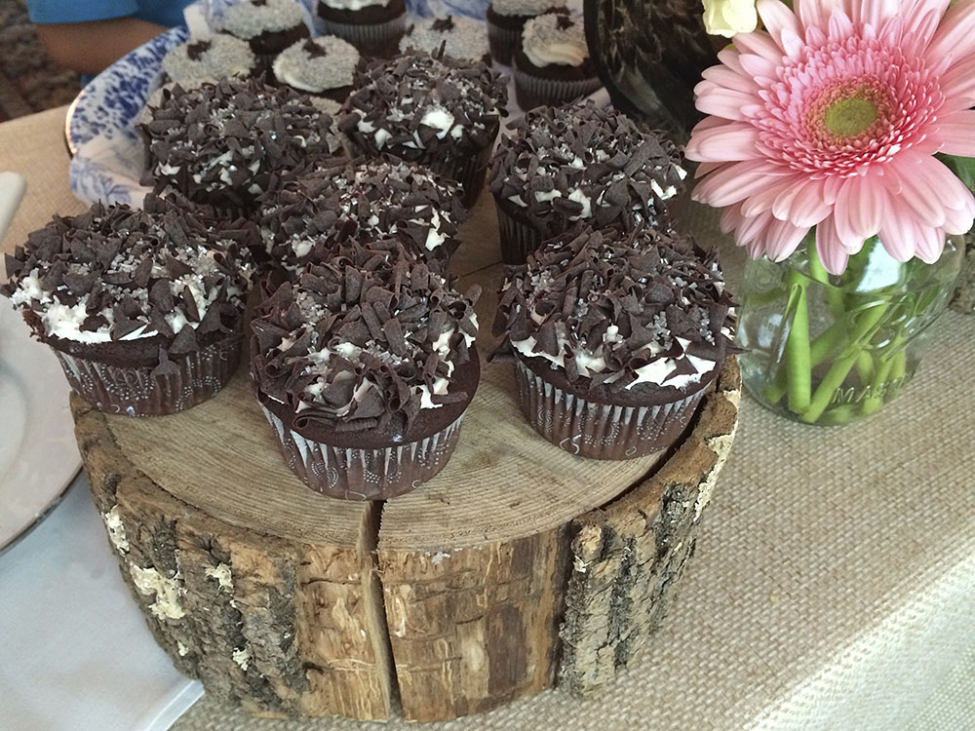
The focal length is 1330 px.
* **viewer distance to the glass mason jar:** 502 millimetres
* **the chocolate cupcake at column 366, row 374 depth from viewpoint:** 404 millimetres
* **measured depth of the patterned cupcake wrapper at column 365, row 463:** 420 millimetres
* **the point at column 195, row 390 camera range:** 454 millimetres
* **estimated depth of the point at column 300, row 600:** 425 millimetres
* **the point at column 354, row 286 distance from viewpoint:** 419 millimetres
* **3D dist the patterned cupcake wrapper at column 365, row 463 to the glass mason jar at column 838, row 329:** 195 millimetres
